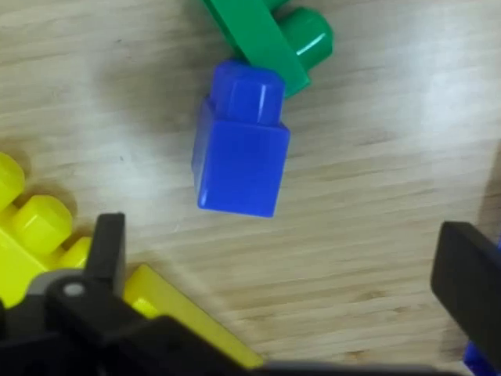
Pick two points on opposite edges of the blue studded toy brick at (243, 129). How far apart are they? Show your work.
True span ≈ 5.9 cm
Endpoints: (230, 212), (254, 67)
Span in pixels = sqrt((254 - 230)^2 + (212 - 67)^2) = 147 px
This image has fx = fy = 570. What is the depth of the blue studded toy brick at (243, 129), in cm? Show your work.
Distance = focal length * true span / span in pixels = 570 * 5.9 / 147 = 22.9 cm
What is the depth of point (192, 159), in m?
0.288
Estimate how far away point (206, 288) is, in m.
0.314
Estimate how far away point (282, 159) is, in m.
0.228
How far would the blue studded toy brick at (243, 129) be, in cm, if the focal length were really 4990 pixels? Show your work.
Distance = focal length * true span / span in pixels = 4990 * 5.9 / 147 = 200.3 cm
